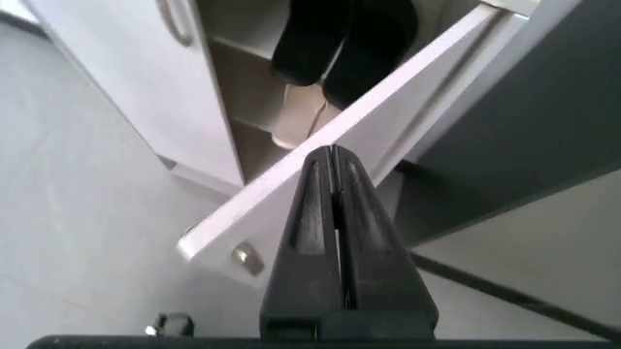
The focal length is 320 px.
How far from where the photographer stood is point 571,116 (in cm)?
39.4

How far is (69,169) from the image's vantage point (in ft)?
3.248

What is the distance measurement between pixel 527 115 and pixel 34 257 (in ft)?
4.159

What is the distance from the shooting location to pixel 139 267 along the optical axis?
92.2 cm

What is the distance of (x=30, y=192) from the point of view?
967 millimetres

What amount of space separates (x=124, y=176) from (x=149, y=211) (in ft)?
0.472

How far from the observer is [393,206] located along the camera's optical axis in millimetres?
1042

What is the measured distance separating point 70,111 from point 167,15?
3.329ft

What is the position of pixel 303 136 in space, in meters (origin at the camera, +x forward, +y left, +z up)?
(0.662, 0.006, 0.075)

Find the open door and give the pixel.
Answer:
(389, 126)

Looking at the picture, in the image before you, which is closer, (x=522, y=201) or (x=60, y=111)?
(x=522, y=201)

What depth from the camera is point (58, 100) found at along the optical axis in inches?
41.81

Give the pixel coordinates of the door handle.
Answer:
[245, 257]

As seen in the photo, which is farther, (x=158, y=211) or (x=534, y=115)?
(x=158, y=211)

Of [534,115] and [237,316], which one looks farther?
[237,316]

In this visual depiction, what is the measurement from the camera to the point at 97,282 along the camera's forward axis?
0.910 m

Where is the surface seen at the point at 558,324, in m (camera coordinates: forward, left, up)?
(0.943, -0.768, -0.463)

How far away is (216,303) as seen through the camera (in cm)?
90.5

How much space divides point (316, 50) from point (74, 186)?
924 mm
